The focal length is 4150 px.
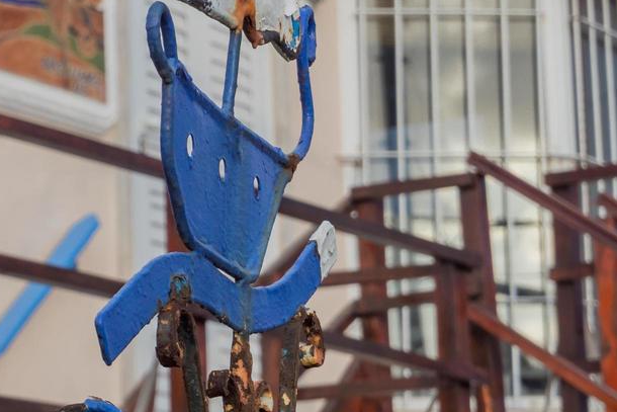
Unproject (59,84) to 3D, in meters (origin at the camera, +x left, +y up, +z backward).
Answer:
(0.95, 0.46, -15.83)

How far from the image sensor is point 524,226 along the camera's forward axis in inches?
736

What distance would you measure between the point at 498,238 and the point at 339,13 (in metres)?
1.26

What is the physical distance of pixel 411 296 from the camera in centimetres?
1460

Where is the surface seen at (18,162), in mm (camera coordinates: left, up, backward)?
(1097, 164, -15693)

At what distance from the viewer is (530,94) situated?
744 inches

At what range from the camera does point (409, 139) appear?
62.1ft

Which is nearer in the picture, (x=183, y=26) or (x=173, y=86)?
(x=173, y=86)

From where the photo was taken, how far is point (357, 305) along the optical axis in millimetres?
15103

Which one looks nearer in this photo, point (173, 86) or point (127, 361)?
point (173, 86)

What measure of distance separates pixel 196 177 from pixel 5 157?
420 inches

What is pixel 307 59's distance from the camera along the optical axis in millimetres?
5755

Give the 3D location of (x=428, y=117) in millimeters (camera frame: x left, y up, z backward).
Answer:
(-547, 402, -18973)

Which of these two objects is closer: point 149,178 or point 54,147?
point 54,147

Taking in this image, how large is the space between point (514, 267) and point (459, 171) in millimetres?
538

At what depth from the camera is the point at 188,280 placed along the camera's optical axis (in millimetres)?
4915

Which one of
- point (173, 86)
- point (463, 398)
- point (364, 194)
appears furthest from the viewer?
point (364, 194)

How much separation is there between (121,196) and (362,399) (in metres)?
1.72

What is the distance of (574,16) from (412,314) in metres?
1.55

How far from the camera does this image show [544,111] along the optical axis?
61.7ft

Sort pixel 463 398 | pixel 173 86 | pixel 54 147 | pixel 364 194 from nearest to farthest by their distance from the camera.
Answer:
pixel 173 86 < pixel 54 147 < pixel 463 398 < pixel 364 194

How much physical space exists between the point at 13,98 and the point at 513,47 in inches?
163

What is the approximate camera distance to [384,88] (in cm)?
1899
